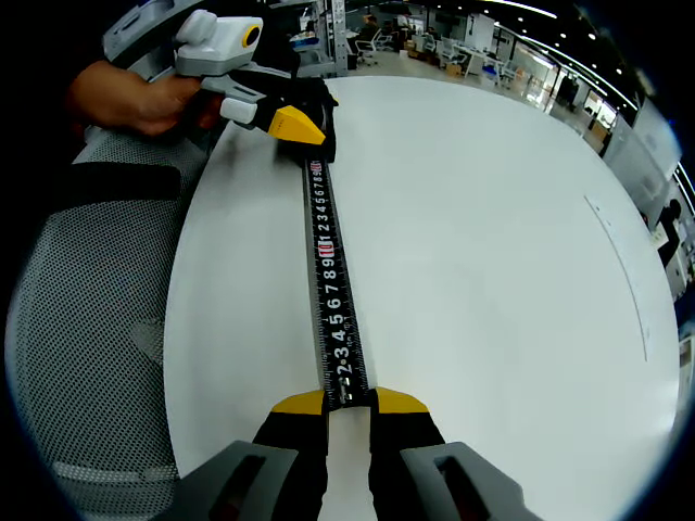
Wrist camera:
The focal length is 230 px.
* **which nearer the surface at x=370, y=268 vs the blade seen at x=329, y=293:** blade seen at x=329, y=293
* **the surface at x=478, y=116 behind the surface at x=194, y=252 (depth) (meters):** 0.089
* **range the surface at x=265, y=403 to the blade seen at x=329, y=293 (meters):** 0.082
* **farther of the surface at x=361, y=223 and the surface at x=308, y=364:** surface at x=361, y=223
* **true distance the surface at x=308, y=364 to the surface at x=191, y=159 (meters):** 0.313
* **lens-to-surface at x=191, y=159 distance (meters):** 0.237
